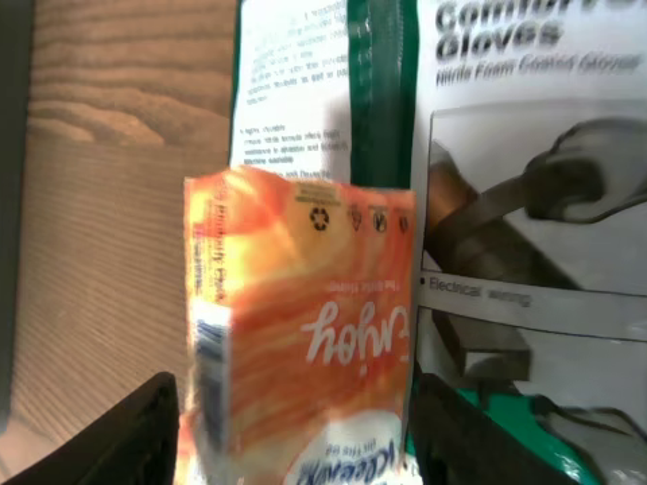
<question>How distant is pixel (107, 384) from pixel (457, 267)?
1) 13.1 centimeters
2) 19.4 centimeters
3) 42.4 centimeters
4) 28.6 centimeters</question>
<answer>2</answer>
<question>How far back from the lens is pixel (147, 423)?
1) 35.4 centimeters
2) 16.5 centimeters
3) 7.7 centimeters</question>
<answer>3</answer>
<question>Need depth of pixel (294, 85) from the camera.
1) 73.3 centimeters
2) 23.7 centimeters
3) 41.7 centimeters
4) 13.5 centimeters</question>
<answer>4</answer>
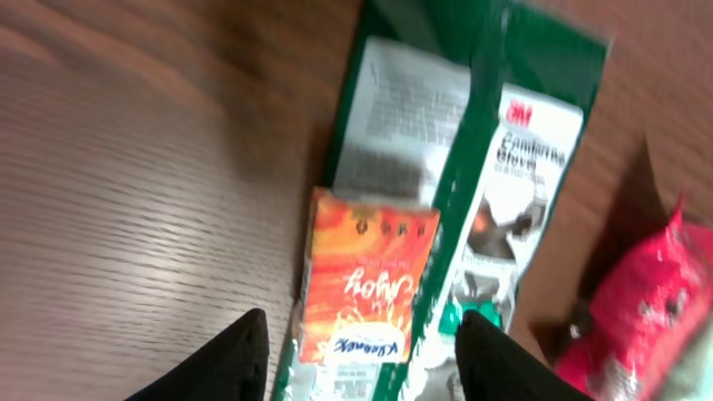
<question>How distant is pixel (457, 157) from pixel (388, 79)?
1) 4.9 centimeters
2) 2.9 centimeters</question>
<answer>1</answer>
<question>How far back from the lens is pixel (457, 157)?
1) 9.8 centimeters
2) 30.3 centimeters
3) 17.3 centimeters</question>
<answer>3</answer>
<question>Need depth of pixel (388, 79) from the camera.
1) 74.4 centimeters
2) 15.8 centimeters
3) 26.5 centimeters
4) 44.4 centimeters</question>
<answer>2</answer>
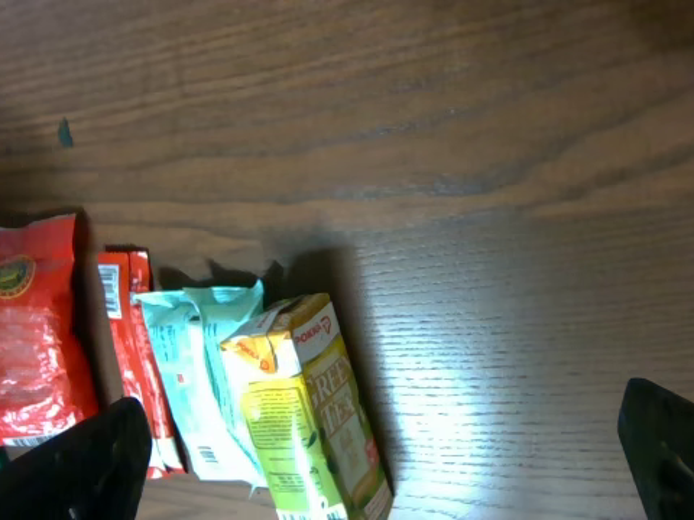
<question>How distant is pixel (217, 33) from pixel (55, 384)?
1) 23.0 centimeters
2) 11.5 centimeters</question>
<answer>1</answer>
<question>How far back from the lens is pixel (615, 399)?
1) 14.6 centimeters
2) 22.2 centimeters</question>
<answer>2</answer>
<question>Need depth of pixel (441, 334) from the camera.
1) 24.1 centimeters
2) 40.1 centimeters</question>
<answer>1</answer>
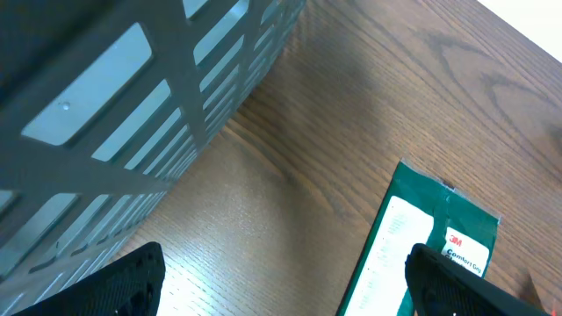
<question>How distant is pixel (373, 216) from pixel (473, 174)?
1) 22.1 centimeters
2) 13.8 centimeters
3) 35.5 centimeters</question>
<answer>2</answer>
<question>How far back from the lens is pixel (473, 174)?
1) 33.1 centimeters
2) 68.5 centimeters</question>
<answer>1</answer>
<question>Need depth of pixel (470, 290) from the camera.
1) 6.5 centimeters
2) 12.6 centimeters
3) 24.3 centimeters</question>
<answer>1</answer>
